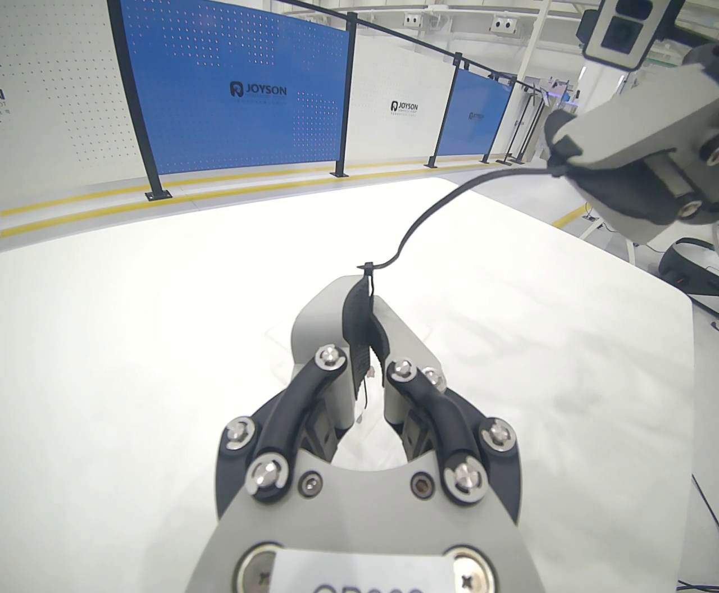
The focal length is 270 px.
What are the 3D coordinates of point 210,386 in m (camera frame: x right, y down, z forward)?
(-0.113, 0.065, 0.193)

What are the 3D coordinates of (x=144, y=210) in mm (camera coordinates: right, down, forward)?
(-1394, -550, 1635)

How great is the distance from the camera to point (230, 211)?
42.3cm

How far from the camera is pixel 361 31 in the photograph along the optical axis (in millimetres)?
2277

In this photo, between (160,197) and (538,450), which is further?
(160,197)

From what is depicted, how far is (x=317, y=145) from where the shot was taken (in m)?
2.399

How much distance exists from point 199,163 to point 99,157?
562mm

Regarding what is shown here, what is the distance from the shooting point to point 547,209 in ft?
8.775

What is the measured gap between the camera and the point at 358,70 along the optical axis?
7.476 ft

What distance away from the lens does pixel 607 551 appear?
0.141 meters

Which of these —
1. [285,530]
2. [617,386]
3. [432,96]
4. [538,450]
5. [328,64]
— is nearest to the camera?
[285,530]

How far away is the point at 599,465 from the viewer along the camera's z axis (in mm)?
184

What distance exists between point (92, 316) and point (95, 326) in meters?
0.016

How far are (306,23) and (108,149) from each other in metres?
1.559

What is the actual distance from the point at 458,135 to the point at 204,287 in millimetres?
4035

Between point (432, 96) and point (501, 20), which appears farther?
point (501, 20)

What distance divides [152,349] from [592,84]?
4907mm

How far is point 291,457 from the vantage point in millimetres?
65

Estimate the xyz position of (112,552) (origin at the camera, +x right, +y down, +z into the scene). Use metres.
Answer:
(-0.124, 0.126, 0.117)

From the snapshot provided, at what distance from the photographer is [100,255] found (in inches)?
11.70

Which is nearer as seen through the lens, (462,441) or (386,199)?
(462,441)

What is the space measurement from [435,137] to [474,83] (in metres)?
0.796

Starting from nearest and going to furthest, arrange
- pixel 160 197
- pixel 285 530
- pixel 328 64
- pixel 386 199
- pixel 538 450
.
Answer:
pixel 285 530, pixel 538 450, pixel 386 199, pixel 160 197, pixel 328 64
